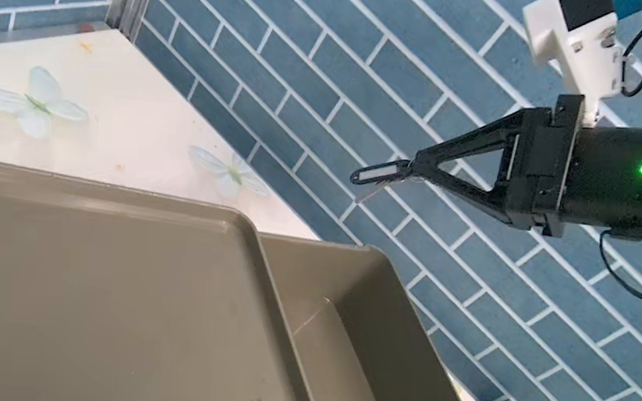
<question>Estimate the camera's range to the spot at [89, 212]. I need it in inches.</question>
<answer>~8.4 inches</answer>
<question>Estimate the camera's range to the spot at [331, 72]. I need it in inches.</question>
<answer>~27.2 inches</answer>
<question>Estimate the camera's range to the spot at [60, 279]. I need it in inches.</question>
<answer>~7.3 inches</answer>
